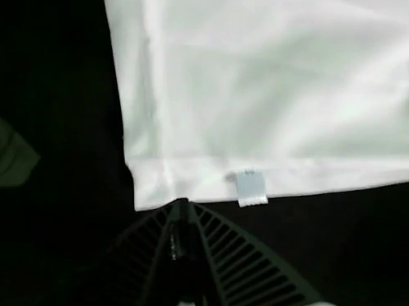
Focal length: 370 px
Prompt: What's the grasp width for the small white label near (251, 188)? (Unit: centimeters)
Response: 1.3 cm.

